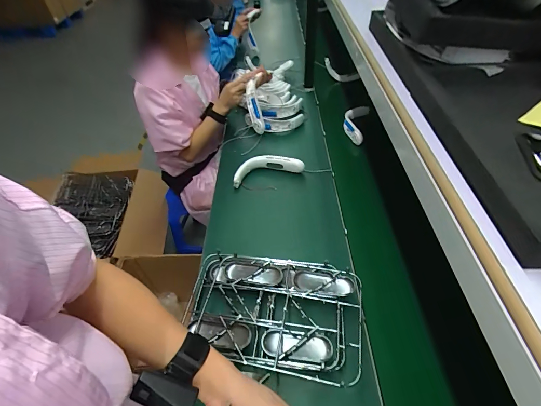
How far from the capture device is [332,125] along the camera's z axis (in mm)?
1389

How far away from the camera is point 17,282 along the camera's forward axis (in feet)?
0.755

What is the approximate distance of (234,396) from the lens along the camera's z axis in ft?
1.183

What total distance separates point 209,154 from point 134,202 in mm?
677

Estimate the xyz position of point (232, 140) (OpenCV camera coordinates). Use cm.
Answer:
(-15.1, -24.5, 120.1)

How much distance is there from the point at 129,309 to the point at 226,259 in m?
0.361

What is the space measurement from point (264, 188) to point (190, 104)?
38.1cm

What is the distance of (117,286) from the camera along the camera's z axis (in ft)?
1.284

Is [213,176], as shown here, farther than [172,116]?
Yes

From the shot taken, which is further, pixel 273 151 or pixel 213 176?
pixel 213 176

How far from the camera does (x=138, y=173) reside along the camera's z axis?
60.05 inches

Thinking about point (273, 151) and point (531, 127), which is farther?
point (273, 151)

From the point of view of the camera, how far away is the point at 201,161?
1.175m

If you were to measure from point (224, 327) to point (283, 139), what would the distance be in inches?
30.12

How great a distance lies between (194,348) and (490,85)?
0.523 m

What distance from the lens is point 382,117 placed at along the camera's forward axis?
3.496 feet

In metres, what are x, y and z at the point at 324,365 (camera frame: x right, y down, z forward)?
(0.101, 0.306, 0.571)

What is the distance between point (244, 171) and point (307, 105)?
1.721 ft

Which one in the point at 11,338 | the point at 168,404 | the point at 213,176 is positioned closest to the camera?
the point at 11,338

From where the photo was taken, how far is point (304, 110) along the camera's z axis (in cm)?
132.5

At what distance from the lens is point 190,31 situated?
0.891 m

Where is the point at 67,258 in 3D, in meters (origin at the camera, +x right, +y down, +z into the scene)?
(-0.191, 0.052, 0.286)

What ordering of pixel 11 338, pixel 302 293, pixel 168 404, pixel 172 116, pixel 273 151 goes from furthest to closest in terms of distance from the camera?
1. pixel 273 151
2. pixel 172 116
3. pixel 302 293
4. pixel 168 404
5. pixel 11 338
